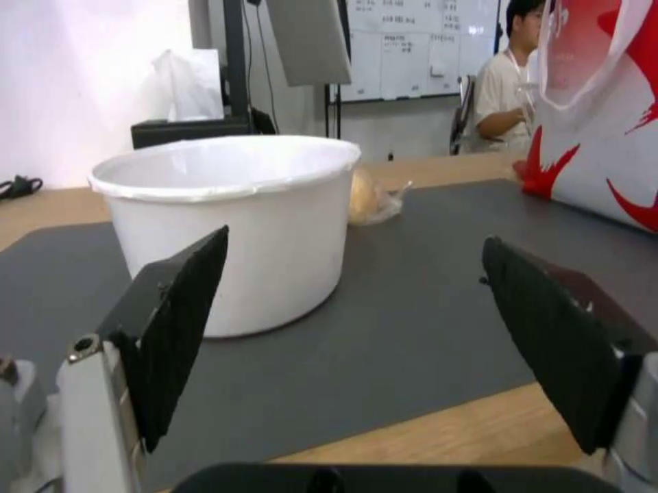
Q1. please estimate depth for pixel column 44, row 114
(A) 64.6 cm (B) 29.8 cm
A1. (A) 64.6 cm

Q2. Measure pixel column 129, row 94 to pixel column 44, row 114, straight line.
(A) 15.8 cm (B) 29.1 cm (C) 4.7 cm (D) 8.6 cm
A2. (A) 15.8 cm

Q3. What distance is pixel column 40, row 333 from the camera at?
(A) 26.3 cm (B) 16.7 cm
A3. (A) 26.3 cm

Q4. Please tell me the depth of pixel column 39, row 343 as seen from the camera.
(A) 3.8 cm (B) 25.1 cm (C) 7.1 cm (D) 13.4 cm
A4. (B) 25.1 cm

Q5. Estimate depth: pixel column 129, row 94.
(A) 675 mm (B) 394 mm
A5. (A) 675 mm

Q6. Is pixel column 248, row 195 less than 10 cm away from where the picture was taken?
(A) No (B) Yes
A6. (A) No

